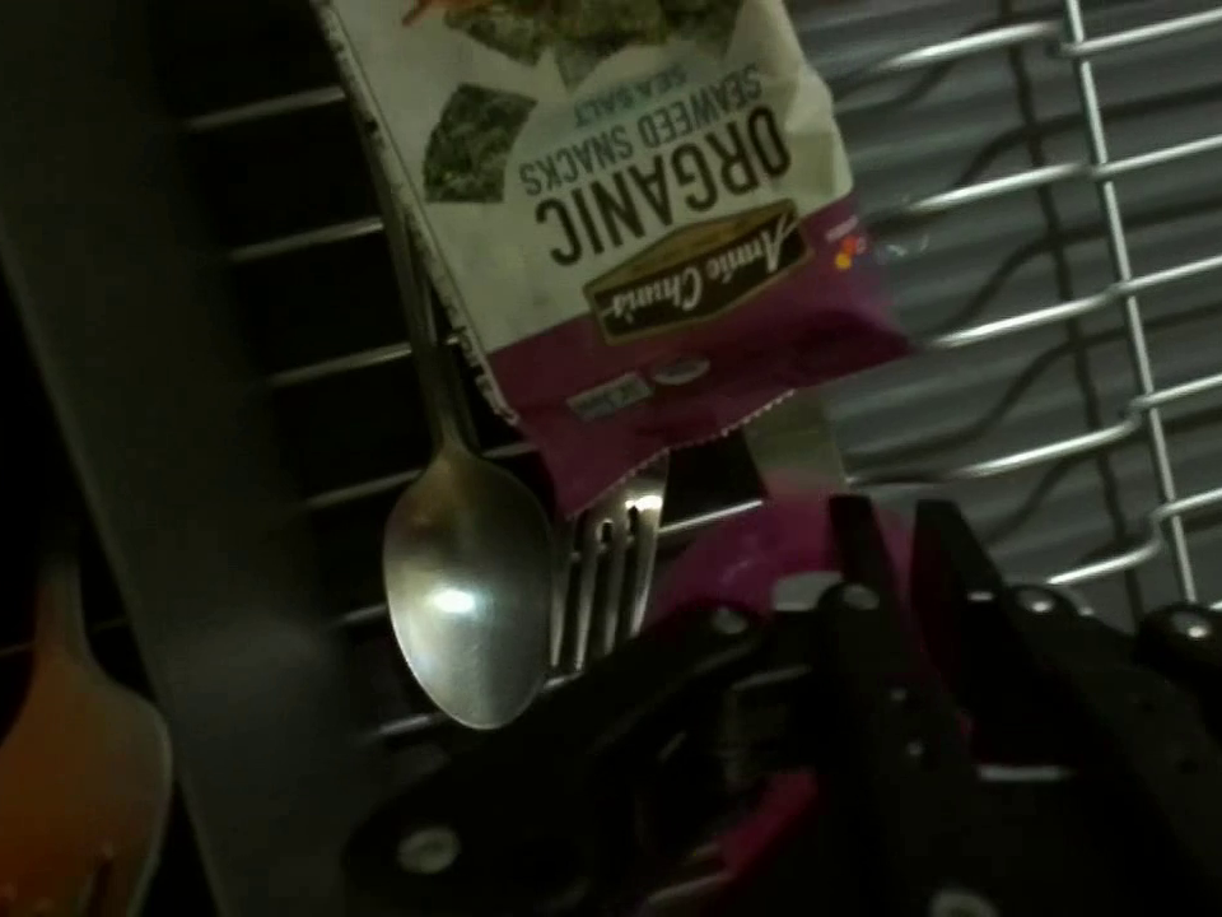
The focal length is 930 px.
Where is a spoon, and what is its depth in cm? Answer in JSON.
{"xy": [467, 586], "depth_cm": 22.6}
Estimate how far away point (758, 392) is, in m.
0.199
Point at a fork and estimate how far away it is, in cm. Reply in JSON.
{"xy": [611, 567], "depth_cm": 22.9}
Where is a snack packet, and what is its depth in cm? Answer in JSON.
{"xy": [653, 178], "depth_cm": 18.4}
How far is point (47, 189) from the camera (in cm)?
13.6
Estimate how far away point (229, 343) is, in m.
0.210
